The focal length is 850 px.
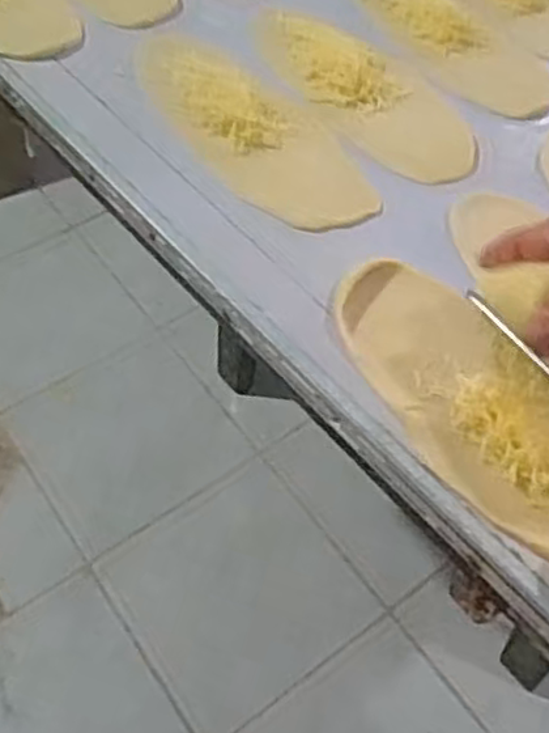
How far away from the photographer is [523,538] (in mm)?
408

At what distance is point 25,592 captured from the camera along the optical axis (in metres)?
1.23

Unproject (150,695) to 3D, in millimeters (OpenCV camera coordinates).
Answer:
(-164, 433, 1179)

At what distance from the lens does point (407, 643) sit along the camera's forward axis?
3.982 feet

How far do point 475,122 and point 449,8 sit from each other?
5.03 inches

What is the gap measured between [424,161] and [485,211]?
60mm

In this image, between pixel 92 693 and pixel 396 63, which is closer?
pixel 396 63

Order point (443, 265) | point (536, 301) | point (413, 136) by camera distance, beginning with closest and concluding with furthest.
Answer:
1. point (536, 301)
2. point (443, 265)
3. point (413, 136)

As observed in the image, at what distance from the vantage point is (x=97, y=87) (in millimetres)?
594

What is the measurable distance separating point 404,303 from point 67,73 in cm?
31.0

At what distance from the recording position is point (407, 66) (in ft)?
2.07

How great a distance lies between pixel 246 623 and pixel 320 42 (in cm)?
86.7

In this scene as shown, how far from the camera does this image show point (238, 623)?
1241 millimetres

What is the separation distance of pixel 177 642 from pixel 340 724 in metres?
0.24

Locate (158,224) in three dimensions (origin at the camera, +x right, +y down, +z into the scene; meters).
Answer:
(-0.072, -0.088, 0.523)

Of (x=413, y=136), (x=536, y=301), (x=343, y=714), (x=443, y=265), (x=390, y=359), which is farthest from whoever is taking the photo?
(x=343, y=714)

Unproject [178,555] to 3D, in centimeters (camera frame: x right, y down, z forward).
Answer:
(-14.0, 27.3, 127.6)

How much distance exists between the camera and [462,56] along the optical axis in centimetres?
64.5

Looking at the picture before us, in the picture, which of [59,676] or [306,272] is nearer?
[306,272]

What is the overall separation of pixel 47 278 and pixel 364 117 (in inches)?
44.96

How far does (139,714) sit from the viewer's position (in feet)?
3.82

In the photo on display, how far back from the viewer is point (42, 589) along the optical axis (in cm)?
123.5

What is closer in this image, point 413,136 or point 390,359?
point 390,359
